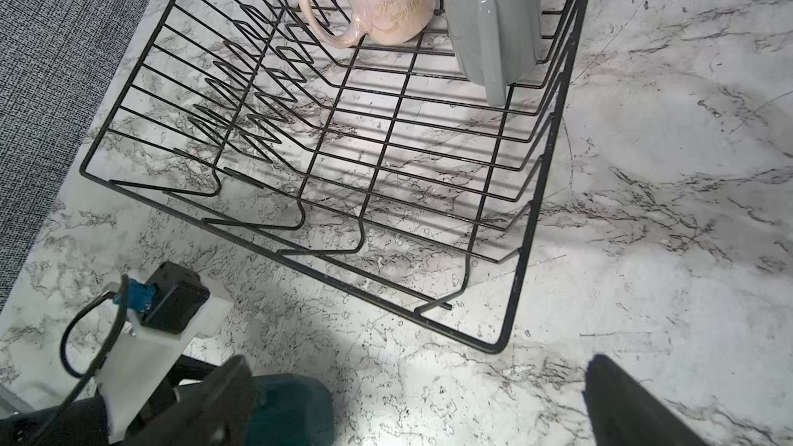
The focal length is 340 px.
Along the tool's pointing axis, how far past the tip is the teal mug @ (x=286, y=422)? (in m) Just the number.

0.081

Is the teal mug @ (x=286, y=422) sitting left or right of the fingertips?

left

